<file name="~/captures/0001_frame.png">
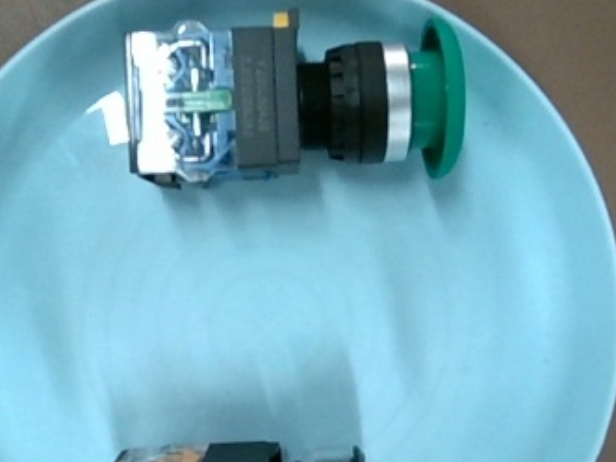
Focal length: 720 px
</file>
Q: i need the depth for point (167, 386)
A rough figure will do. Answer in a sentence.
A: Seen from the camera, point (167, 386) lies at a depth of 8 inches.
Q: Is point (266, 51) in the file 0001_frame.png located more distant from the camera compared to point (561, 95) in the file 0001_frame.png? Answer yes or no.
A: No.
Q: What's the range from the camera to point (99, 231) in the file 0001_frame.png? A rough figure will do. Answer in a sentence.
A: Measured from the camera, point (99, 231) in the file 0001_frame.png is 8 inches away.
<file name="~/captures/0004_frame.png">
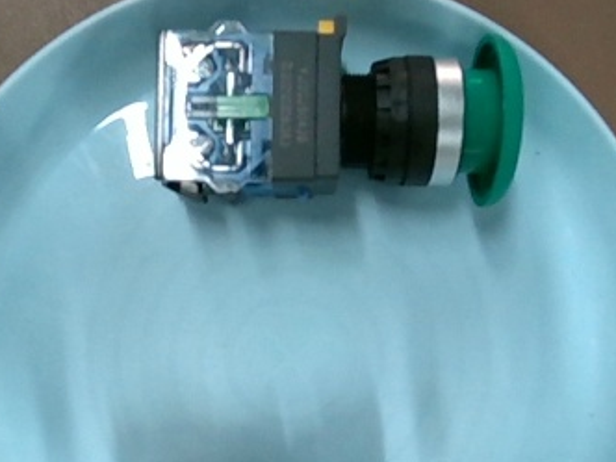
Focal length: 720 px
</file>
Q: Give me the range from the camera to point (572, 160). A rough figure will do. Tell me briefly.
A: Measured from the camera, point (572, 160) is 7 inches away.
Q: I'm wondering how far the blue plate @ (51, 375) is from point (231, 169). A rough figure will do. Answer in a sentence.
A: Measured in 3D, the distance from point (231, 169) to the blue plate @ (51, 375) is 3 inches.
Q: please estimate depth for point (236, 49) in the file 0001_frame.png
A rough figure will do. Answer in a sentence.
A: Relative to the camera, point (236, 49) in the file 0001_frame.png sits at a depth of 7 inches.
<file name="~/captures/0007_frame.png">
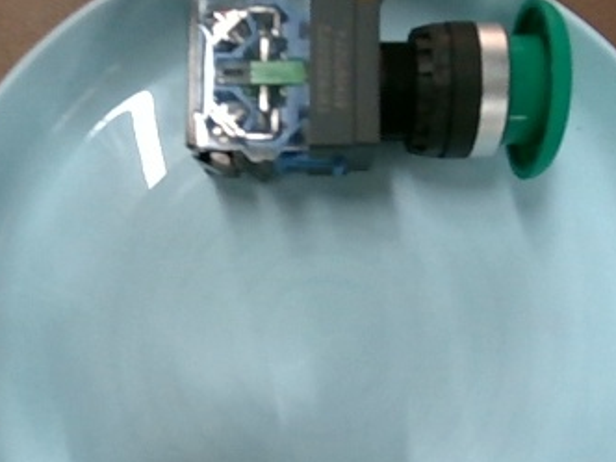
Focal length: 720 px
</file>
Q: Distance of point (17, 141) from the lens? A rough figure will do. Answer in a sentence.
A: From the look of it, point (17, 141) is 6 inches from the camera.
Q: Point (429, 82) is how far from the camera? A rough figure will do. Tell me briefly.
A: The scene depth at point (429, 82) is 6 inches.
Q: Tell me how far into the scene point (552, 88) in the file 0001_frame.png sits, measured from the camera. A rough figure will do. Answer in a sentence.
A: Relative to the camera, point (552, 88) in the file 0001_frame.png sits at a depth of 8 inches.
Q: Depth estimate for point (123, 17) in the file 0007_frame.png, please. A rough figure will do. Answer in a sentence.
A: From the look of it, point (123, 17) in the file 0007_frame.png is 6 inches from the camera.
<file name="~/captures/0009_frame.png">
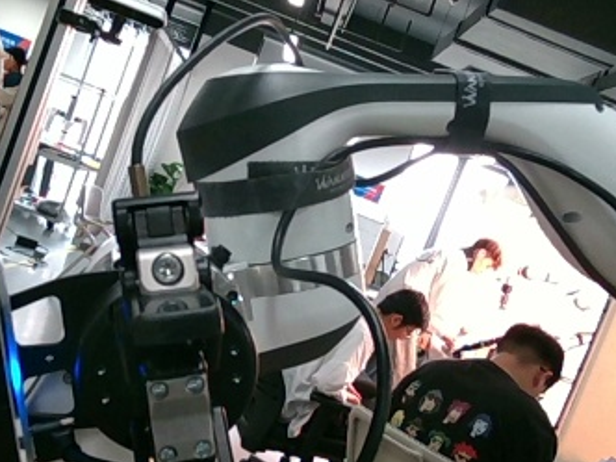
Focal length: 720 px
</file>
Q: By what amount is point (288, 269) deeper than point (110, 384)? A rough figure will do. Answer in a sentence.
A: The difference in camera distance, point (288, 269) minus point (110, 384), is 5 inches.
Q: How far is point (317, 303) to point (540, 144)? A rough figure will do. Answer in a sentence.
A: Point (540, 144) lies at a distance from point (317, 303) of about 6 inches.
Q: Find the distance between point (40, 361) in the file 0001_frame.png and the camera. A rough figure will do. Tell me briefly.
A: Point (40, 361) in the file 0001_frame.png sits 7 inches from the camera.
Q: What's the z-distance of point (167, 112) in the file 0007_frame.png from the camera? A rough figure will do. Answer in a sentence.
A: Point (167, 112) in the file 0007_frame.png appears at a camera distance of 7 inches.
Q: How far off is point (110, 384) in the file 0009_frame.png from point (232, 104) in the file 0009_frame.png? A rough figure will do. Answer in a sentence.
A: The real-world distance between point (232, 104) in the file 0009_frame.png and point (110, 384) in the file 0009_frame.png is approximately 7 inches.
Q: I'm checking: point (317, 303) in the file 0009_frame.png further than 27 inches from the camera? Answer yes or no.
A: No.
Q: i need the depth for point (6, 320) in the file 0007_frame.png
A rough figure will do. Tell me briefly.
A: Point (6, 320) in the file 0007_frame.png sits 7 inches from the camera.
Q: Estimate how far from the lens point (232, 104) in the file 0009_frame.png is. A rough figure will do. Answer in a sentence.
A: Point (232, 104) in the file 0009_frame.png appears at a camera distance of 15 inches.
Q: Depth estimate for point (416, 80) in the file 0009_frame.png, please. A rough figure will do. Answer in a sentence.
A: The camera's distance to point (416, 80) in the file 0009_frame.png comes out to 16 inches.
